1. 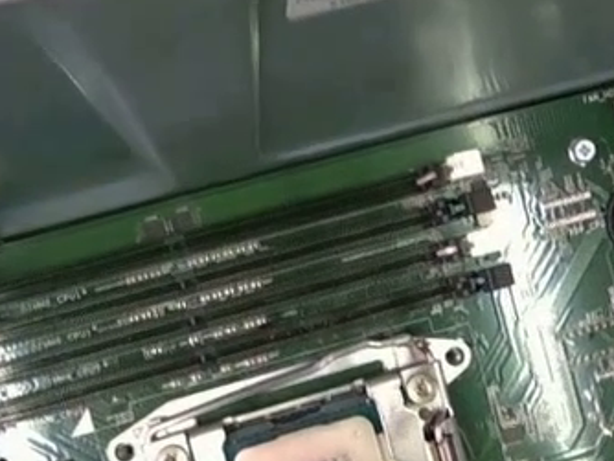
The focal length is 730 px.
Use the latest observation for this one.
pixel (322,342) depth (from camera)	0.199 m
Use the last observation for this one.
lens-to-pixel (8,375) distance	0.192 m
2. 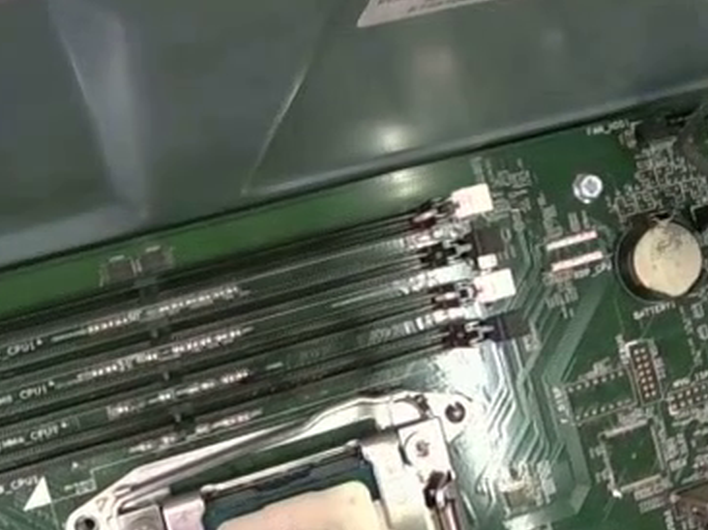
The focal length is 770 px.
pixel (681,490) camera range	0.210 m
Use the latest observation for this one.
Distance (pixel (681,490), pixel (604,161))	0.091 m
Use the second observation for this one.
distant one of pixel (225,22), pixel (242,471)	pixel (242,471)
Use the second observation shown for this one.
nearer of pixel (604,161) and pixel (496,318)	pixel (496,318)
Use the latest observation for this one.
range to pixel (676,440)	0.211 m
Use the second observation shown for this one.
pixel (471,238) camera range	0.185 m
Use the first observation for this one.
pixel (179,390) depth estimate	0.196 m
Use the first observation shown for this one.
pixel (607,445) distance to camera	0.203 m
